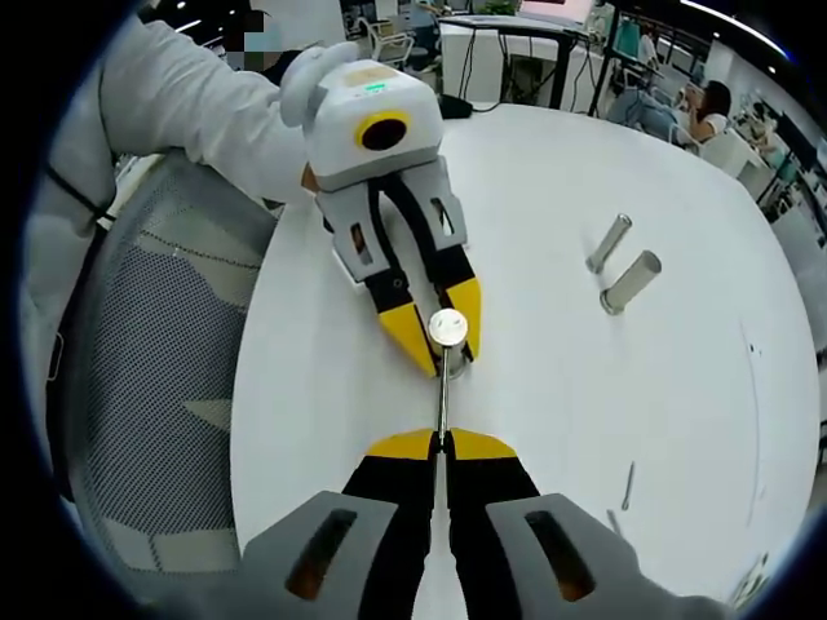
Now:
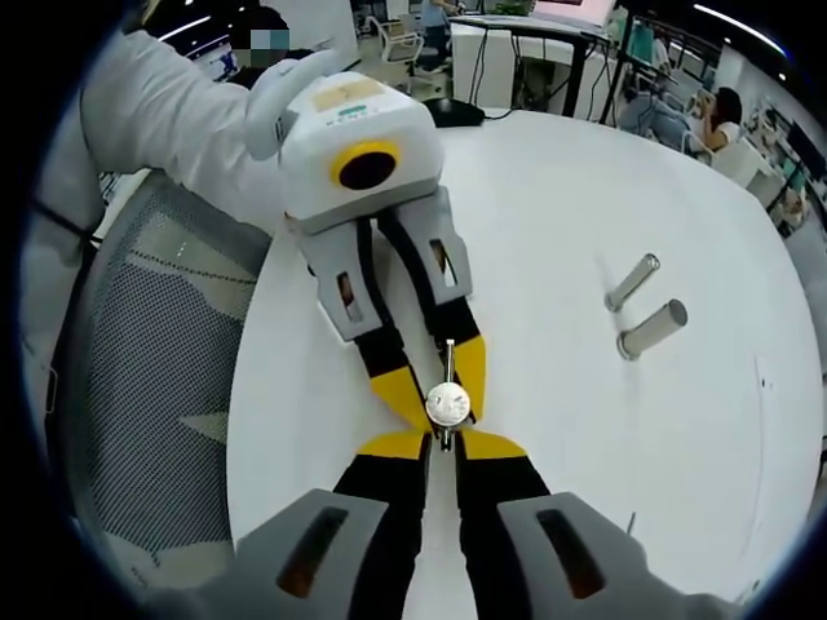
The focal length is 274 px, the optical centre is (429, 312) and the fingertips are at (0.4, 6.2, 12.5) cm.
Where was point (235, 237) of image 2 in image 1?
[242, 220]
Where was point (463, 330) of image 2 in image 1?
[460, 272]
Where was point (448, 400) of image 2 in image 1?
[448, 322]
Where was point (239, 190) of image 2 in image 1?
[259, 162]
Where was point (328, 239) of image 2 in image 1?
[344, 196]
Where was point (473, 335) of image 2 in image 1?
[469, 276]
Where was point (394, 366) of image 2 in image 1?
[400, 302]
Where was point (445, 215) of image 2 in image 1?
[443, 178]
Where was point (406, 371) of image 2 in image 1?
[411, 307]
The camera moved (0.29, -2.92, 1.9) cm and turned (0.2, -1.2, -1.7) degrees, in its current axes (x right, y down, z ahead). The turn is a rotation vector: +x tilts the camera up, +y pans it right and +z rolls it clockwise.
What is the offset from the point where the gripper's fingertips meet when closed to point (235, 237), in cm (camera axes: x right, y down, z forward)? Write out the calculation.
In image 1: (242, 220)
Lens distortion: too large to triangulate
Estimated depth: about 22.4 cm
Right of the camera: about -20.1 cm
Down from the camera: about -7.8 cm
From the fingertips = (right, down, depth) - fingertips = (-20.1, -7.8, 22.4) - (0.4, 6.2, 12.5) = (-20.5, -14.0, 9.9) cm
Is that point where the fingertips would close? no
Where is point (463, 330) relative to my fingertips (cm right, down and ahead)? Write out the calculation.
In image 1: (460, 272)
Lens distortion: small
With the camera's turn undone = (460, 272) rotated by (-0.2, 1.2, 1.7) degrees = (467, 274)
Parallax in y = 274 - 330 = -56 px
Pixels from centre = 274 - 312 = -38 px
Depth = (focal length * move down - pixels from centre * move ahead) / parallax = (274 * (-2.92) - (-38) * 1.9) / (-56) = (-800.08 - (-72.2)) / (-56) = -727.88 / (-56) = 13.0 cm
Right of the camera = (x - centre x) * depth / focal length = (463 - 429) * 13.0 / 274 = 1.6 cm
Down from the camera = (y - centre y) * depth / focal length = (330 - 312) * 13.0 / 274 = 0.9 cm
From the fingertips = (right, down, depth) - fingertips = (1.6, 0.9, 13.0) - (0.4, 6.2, 12.5) = (1.2, -5.3, 0.5) cm
Is that point where the fingertips would close? no
